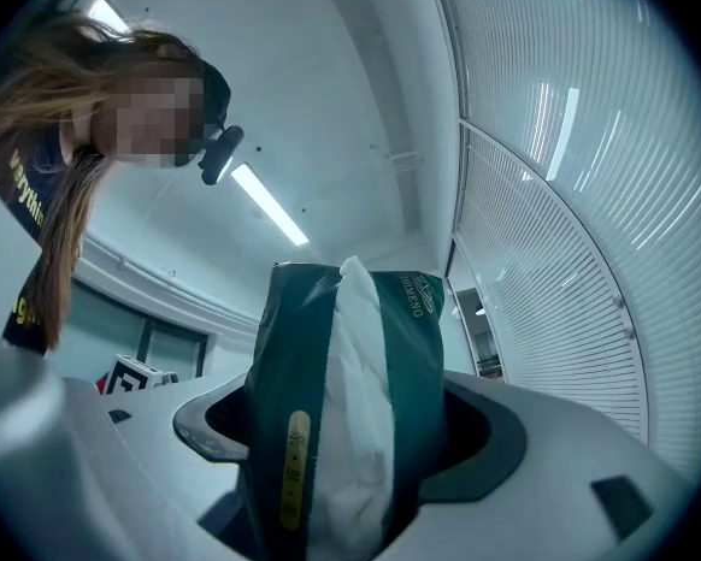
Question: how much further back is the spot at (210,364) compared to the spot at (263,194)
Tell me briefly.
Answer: It's 0.42 meters deeper.

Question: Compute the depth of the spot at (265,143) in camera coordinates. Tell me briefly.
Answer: The depth is 1.63 meters.

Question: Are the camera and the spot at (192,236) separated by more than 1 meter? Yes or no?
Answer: Yes

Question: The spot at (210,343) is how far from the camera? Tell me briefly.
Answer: 2.16 meters, roughly.

